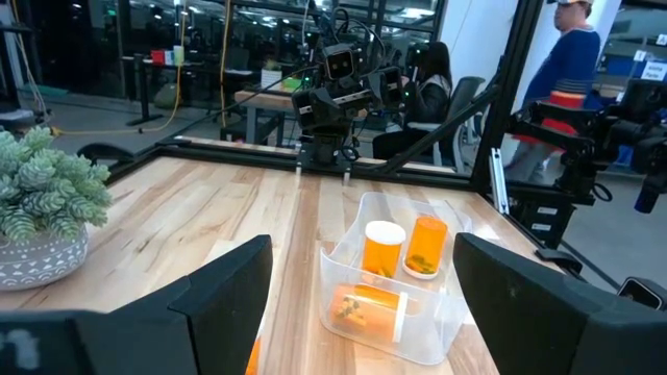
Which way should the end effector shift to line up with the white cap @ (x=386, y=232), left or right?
right

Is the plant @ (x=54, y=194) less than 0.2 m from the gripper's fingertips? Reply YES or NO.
NO

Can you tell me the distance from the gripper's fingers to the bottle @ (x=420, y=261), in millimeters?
341 mm

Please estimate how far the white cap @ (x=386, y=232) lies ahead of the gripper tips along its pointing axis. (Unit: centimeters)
25.1 cm

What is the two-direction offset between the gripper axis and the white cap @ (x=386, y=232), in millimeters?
right: 46 mm, down: 121 mm

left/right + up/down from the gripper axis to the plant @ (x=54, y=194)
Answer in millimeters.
left: 266 mm, down: 50 mm

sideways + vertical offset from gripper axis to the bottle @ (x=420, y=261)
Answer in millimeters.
right: 96 mm, down: 175 mm

